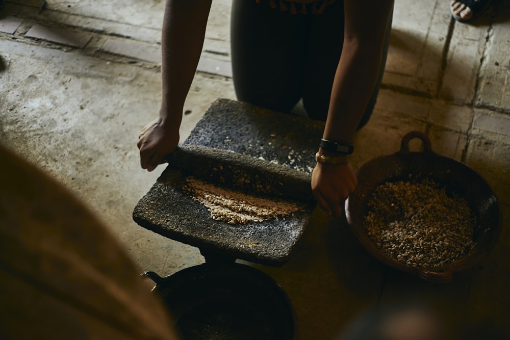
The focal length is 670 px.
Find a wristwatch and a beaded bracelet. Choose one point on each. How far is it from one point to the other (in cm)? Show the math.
Wristwatch: pixel (336, 147), depth: about 126.8 cm
Beaded bracelet: pixel (331, 159), depth: about 127.0 cm
Gap across the image: about 2.6 cm
Depth gap = 127.0 - 126.8 = 0.2 cm
Distance = sqrt(gap across the image^2 + depth gap^2) = sqrt(2.6^2 + 0.2^2) = 2.6 cm
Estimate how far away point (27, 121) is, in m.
1.72
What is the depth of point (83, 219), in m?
0.65
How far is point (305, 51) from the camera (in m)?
1.55
